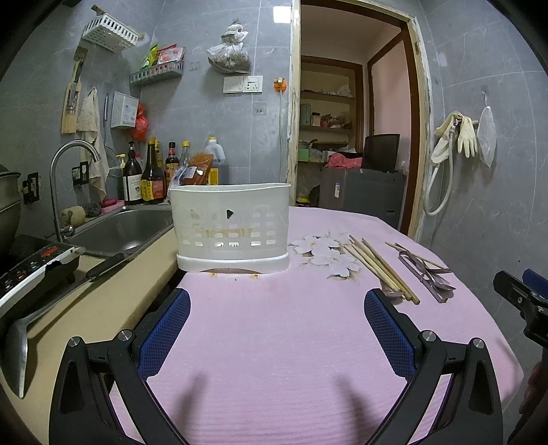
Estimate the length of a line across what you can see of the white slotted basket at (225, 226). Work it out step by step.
Real size ~ 17.5 cm
Edges: (174, 228), (287, 228)
Apparent size = 287 - 174 = 113 px
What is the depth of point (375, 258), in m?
0.366
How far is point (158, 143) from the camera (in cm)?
79.4
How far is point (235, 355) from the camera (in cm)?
16.7
